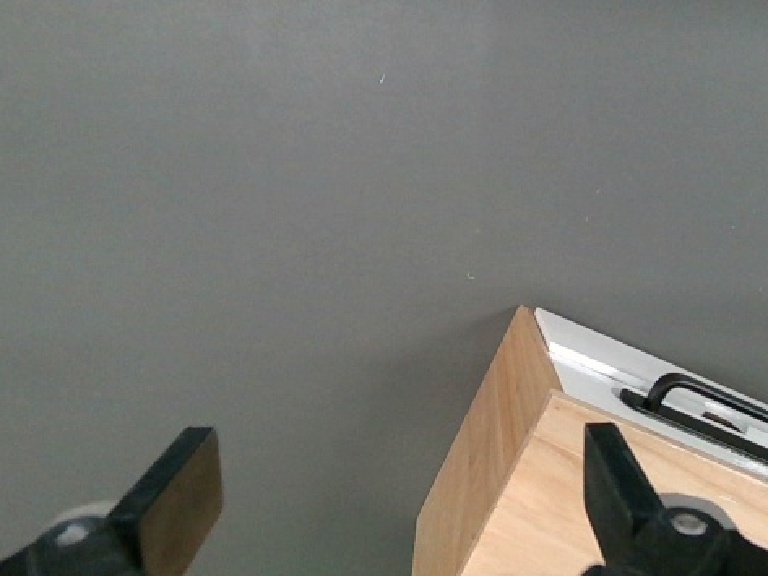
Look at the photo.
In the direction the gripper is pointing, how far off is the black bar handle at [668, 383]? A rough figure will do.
30 centimeters.
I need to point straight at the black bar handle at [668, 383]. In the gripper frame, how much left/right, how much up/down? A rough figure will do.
It's 18 centimeters right and 8 centimeters down.
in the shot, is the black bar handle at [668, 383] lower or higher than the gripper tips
In the shot, the black bar handle at [668, 383] appears higher than the gripper tips.
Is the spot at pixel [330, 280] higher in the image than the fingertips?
Yes.
